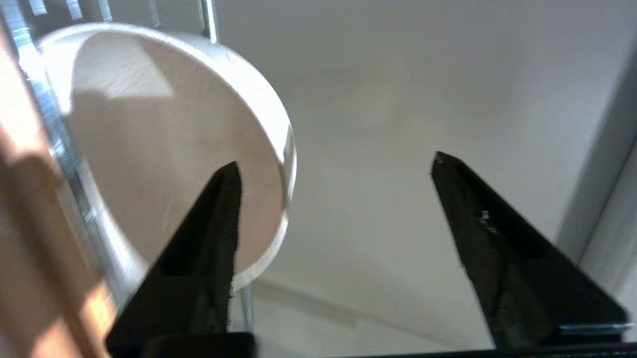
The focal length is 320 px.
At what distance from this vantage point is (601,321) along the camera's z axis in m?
0.060

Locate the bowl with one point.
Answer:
[164, 143]

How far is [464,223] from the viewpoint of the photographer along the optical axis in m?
0.096
